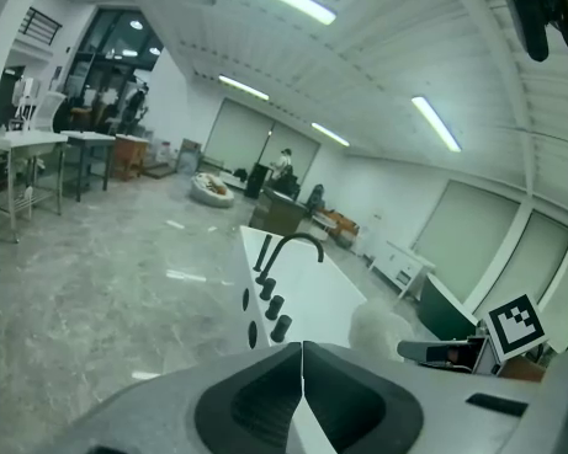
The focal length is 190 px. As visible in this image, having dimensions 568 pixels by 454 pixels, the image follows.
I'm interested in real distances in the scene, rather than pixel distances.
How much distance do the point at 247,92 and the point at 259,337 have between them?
6295mm

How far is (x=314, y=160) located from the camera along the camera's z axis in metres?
6.108

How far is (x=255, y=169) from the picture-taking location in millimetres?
5349

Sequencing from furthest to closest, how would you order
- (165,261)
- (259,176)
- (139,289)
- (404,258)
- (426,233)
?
(259,176) → (426,233) → (404,258) → (165,261) → (139,289)

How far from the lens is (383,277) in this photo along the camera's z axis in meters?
3.443

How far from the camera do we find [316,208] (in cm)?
542.6

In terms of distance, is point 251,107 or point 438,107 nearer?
point 438,107

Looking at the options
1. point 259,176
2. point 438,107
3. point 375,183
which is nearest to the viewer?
point 438,107

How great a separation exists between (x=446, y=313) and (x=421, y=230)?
194.7 centimetres

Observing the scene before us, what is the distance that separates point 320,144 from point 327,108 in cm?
217.1

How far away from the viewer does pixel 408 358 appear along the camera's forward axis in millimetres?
191

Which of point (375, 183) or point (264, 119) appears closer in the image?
point (375, 183)

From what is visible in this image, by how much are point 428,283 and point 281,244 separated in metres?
2.659

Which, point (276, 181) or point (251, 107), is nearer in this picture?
point (276, 181)

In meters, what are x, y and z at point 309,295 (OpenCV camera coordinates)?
(0.205, 0.549, 1.404)

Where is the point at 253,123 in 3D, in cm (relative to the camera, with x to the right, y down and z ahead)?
(-98.0, -327.1, 556.4)

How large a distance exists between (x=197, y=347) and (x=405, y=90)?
141.01 inches

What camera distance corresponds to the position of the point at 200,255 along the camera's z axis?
1749mm

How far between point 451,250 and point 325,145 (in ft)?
16.074

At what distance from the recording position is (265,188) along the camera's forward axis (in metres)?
2.696

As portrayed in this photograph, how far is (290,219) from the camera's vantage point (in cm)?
240.8

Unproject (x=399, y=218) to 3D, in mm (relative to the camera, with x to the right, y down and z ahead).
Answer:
(2594, -244, 3778)

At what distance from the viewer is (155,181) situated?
11.153ft
